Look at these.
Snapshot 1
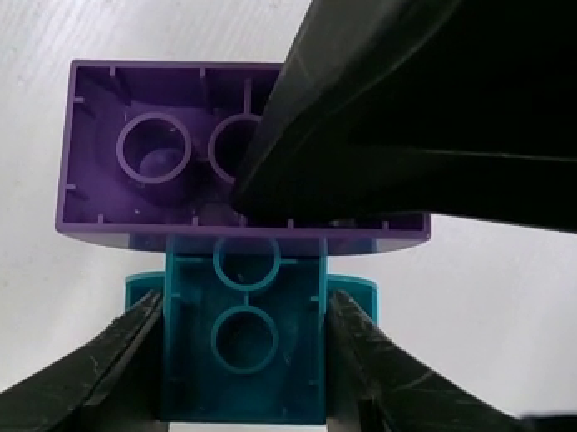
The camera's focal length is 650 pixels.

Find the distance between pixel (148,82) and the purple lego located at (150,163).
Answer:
0.015 meters.
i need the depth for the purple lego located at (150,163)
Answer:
0.120 meters.
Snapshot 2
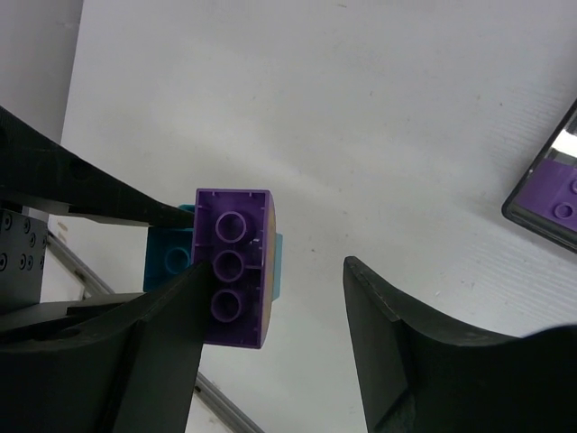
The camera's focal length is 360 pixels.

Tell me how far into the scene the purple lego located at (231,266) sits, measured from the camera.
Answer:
0.146 meters.
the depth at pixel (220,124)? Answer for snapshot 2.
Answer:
0.380 meters.
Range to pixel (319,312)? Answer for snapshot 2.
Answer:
0.338 meters.
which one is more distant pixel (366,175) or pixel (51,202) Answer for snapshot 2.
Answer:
Pixel (366,175).
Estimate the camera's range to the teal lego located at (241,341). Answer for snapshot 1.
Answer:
0.129 meters.
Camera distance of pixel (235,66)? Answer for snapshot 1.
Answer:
0.116 meters.
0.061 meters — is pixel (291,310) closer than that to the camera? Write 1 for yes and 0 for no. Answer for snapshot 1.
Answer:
0
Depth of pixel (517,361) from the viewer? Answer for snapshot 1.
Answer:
0.351 meters.
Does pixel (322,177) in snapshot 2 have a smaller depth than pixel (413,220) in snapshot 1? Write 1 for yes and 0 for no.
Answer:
0
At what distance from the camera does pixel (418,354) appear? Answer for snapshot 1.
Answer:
0.337 meters.
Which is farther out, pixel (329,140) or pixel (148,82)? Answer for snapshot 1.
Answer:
Pixel (148,82).
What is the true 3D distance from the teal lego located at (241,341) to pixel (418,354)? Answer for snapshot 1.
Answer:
0.226 meters.
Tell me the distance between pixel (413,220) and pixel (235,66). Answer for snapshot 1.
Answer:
0.041 meters.
